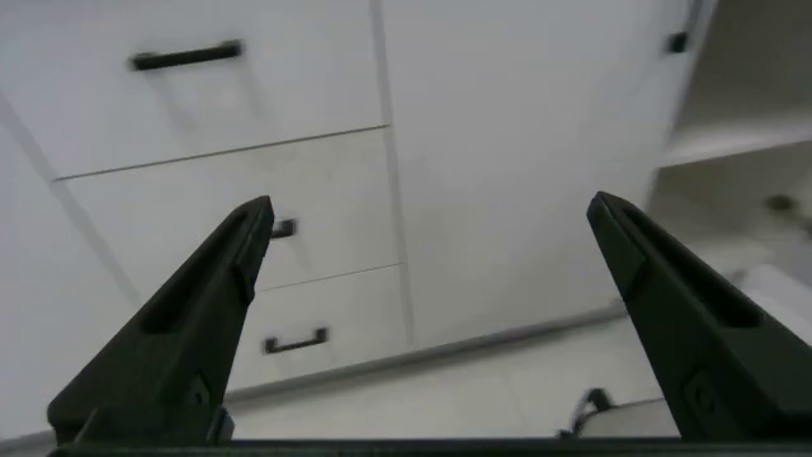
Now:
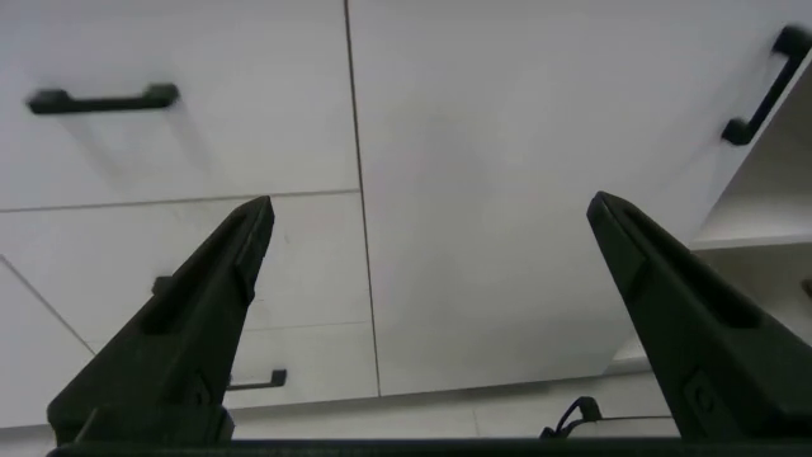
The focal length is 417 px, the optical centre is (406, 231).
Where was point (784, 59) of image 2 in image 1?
out of view
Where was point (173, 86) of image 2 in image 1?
[240, 42]
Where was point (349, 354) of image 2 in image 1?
[383, 304]
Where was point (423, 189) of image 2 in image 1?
[438, 120]
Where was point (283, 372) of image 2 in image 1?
[323, 330]
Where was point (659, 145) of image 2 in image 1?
[620, 64]
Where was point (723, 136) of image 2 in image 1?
[668, 49]
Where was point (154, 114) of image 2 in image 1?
[225, 65]
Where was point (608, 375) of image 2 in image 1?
[620, 315]
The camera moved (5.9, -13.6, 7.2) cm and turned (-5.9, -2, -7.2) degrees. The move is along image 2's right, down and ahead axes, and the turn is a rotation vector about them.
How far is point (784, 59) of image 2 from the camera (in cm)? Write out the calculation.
Match in image 1: out of view, so can't triangulate
Estimated depth ≈ 35.7 cm
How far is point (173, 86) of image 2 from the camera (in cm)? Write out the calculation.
Match in image 1: (240, 42)
Lens distortion: small
Corrected for the turn = (240, 42) rotated by (5.9, 2, 7.2) degrees = (276, -29)
Shift in y = -29 − 86 = -115 px
Pixels from centre = -29 − 231 = -260 px
Depth = (focal length × move down − pixels from centre × move ahead) ÷ shift = (417 × (-13.6) − (-260) × 7.2) ÷ (-115) = (-5671.2 − (-1872)) ÷ (-115) = -3799.2 ÷ (-115) = 33.0 cm
